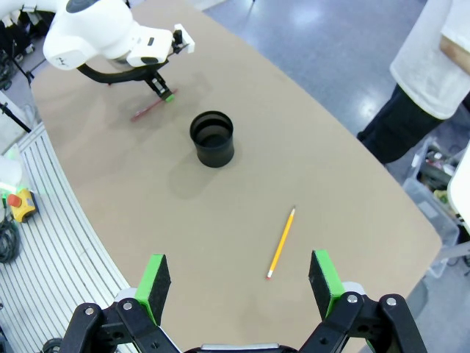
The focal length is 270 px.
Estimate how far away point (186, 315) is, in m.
0.480
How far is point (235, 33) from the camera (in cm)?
194.1
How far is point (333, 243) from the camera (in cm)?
51.8
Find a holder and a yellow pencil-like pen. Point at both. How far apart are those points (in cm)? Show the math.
Holder: at (212, 138), depth ~ 56.2 cm
Yellow pencil-like pen: at (281, 243), depth ~ 51.5 cm
Difference in the image plane ~ 25.6 cm
Depth difference = 56.2 - 51.5 = 4.7 cm
Total distance = sqrt(difference in the image plane**2 + depth difference**2) = sqrt(25.6**2 + 4.7**2) = 26.0 cm
